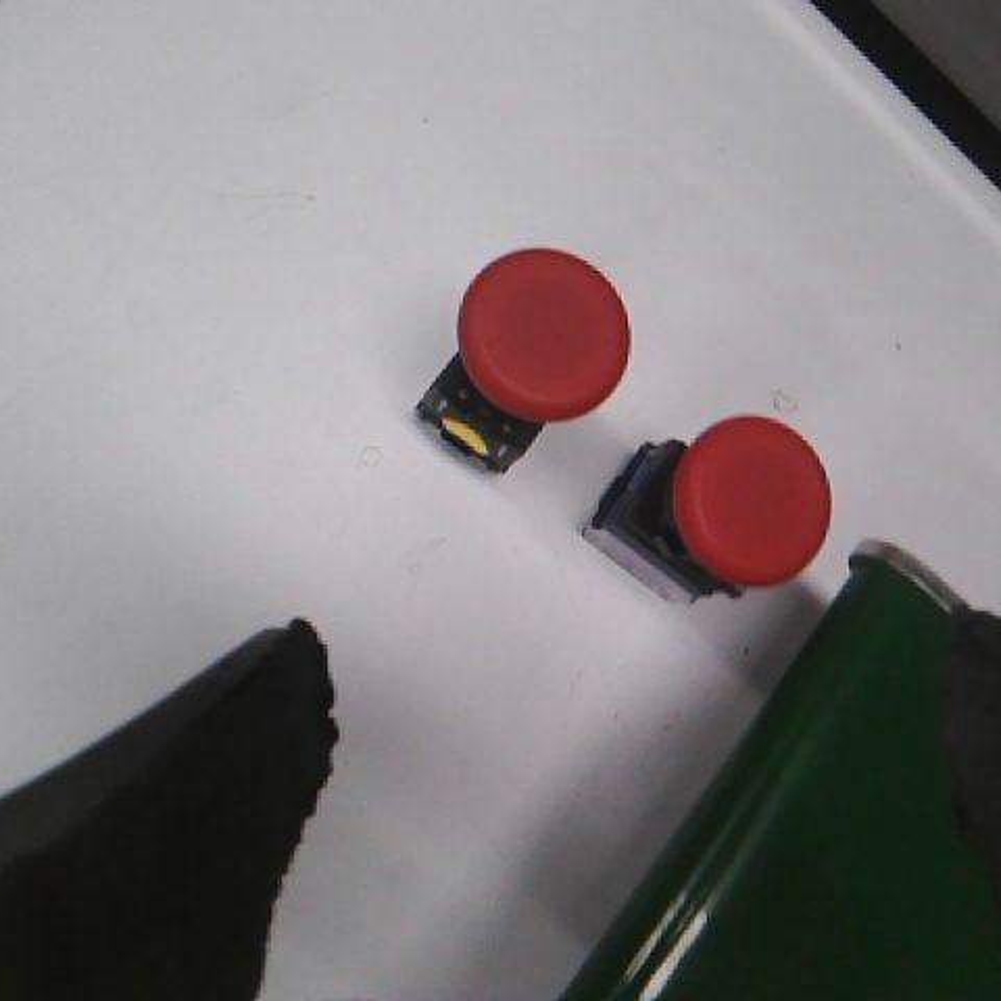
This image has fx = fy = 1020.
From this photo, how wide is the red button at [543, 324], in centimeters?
~3.8 cm
